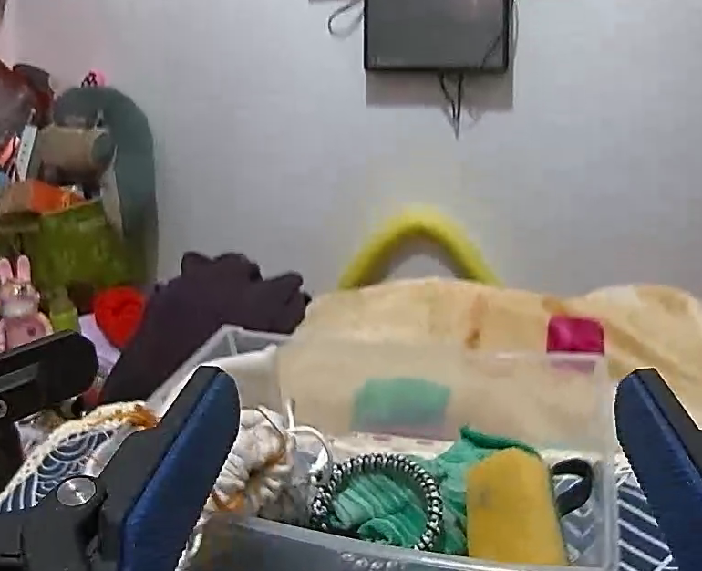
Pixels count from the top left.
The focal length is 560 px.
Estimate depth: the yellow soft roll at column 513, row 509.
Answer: 21.4 cm or so.
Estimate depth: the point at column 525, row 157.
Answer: 145.7 cm or so.
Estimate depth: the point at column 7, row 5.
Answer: 175.4 cm or so.
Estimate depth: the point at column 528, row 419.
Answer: 32.9 cm or so.
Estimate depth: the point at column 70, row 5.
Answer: 170.0 cm or so.
